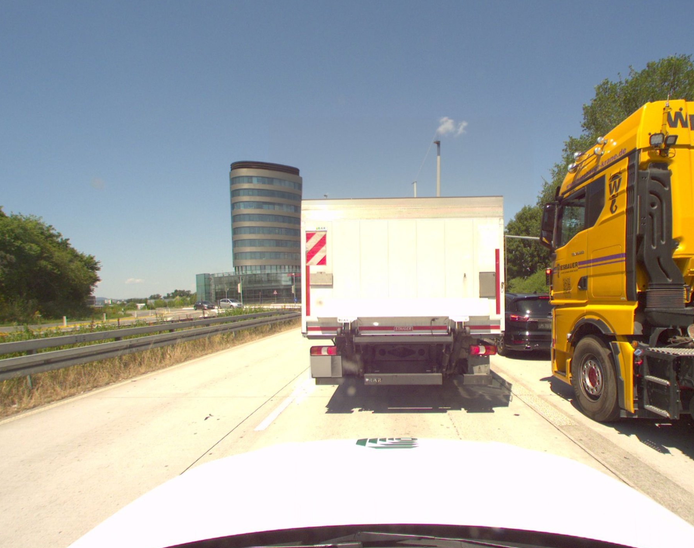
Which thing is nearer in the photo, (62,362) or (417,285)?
(417,285)

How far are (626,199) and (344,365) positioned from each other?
3.94 metres

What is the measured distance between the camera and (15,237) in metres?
31.8

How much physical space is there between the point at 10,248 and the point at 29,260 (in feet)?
4.97

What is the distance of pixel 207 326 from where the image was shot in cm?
1271

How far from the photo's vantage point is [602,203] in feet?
14.0

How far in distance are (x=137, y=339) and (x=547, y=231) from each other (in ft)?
28.3

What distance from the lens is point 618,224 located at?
394 centimetres

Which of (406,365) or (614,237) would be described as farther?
(406,365)

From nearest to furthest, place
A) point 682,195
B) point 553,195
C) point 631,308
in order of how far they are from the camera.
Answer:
point 682,195
point 631,308
point 553,195

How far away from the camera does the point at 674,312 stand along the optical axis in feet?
11.9

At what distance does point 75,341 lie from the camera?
296 inches

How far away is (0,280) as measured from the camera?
30.0m

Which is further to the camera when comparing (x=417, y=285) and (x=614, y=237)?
(x=417, y=285)

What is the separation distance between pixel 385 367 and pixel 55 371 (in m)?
6.36

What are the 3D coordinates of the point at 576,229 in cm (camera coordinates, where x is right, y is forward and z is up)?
(333, 519, 63)

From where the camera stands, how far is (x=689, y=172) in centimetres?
375

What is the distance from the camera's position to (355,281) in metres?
4.99

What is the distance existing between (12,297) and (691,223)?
42602mm

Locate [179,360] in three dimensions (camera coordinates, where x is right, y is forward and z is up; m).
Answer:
(-4.13, 9.75, -2.16)

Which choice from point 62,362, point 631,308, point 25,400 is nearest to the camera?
point 631,308

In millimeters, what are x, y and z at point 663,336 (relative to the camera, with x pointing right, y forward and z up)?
(3690, 4024, -719)

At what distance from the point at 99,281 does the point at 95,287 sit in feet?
4.35
